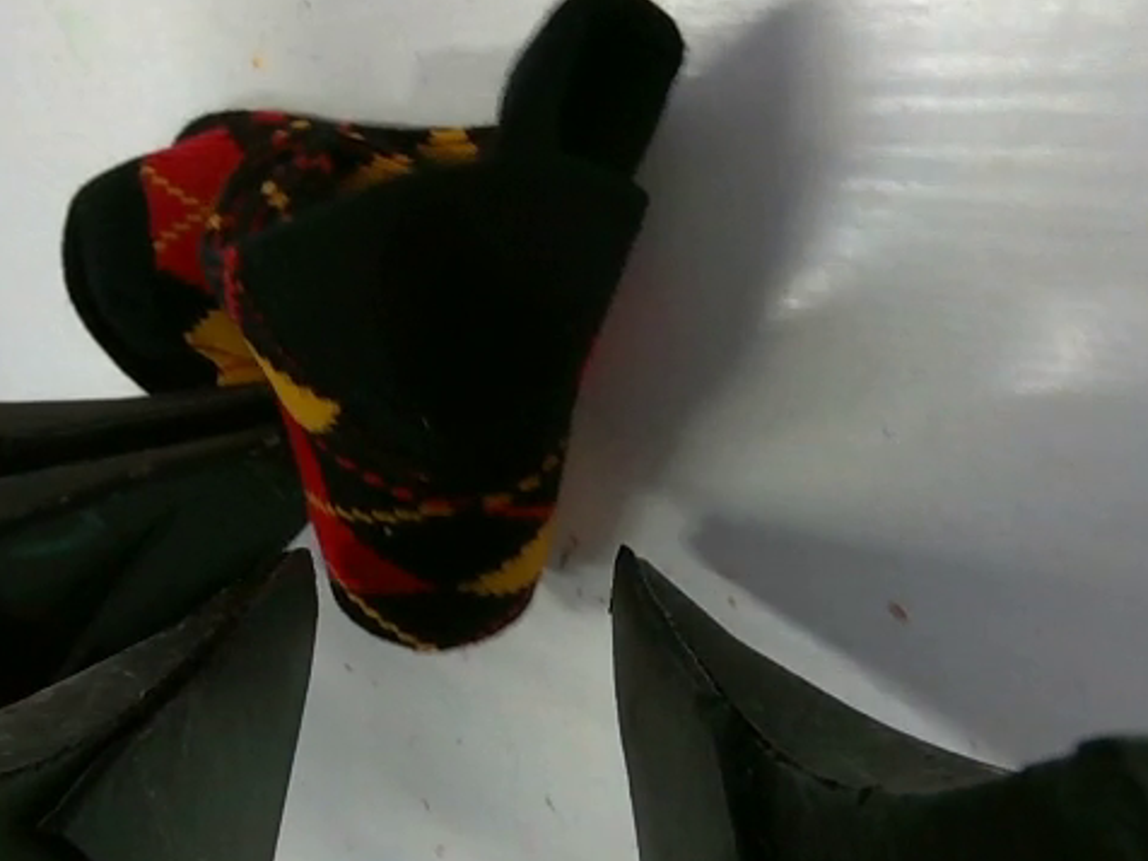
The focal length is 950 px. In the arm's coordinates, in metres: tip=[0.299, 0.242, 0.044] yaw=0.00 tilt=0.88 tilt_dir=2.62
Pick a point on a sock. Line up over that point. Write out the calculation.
Sock: pixel (418, 312)
Going straight down, the gripper lands at: (460, 575)
Error right in the image ≈ 0.007 m (measured parallel to the ground, though from here the point appears left of the landing spot)
Error up in the image ≈ 0.048 m
Image right, in the arm's axes = (cos(yaw), sin(yaw)) = (cos(0.00), sin(0.00)) = (1.000, 0.000)
Image up, in the arm's axes = (-sin(yaw), cos(yaw)) = (0.000, 1.000)
Move = error right × image right + error up × image up = 0.007 × (1.000, 0.000) + 0.048 × (0.000, 1.000) = (0.007, 0.048) m
Goal = tip + move = (0.299, 0.242) + (0.007, 0.048) = (0.306, 0.290) m
Distance to move = √(0.007² + 0.048²) = 0.049 m
Lined up before the move (within 0.02 m)? 0.049 ≥ 0.02, so no
